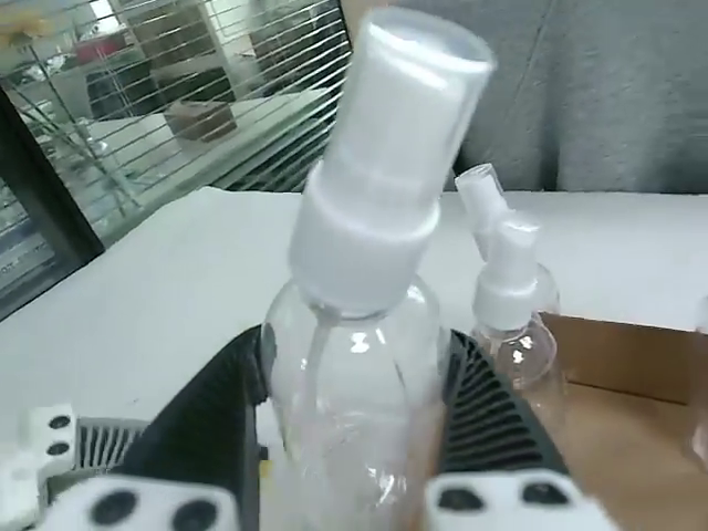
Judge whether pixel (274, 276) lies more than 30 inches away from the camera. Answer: no
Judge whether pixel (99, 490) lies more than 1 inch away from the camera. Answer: yes
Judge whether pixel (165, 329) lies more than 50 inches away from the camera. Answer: no
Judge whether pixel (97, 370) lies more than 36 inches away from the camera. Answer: no
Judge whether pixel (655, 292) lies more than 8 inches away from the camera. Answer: yes
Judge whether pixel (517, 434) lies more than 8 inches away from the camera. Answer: no
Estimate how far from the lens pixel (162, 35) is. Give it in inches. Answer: about 30.1 inches
